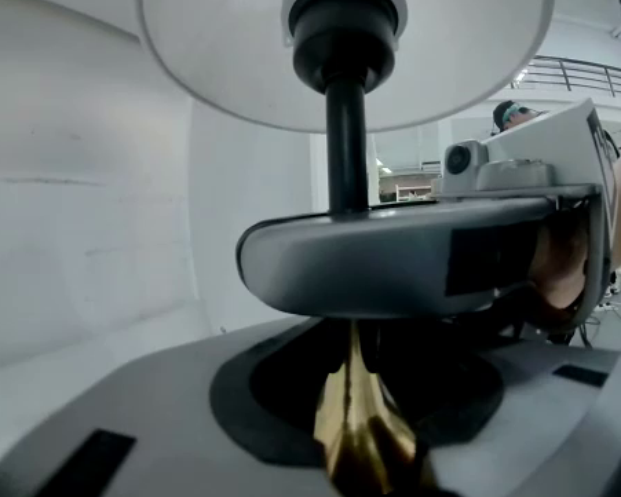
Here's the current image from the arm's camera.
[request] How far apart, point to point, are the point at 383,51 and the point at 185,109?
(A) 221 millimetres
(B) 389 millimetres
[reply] B
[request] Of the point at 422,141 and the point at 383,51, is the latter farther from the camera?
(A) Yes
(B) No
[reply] B
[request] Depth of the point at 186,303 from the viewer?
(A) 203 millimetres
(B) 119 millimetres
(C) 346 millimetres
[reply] C
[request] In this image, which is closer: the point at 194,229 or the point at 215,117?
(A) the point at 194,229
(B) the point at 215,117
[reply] B
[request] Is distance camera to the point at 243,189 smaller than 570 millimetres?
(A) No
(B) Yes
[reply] B
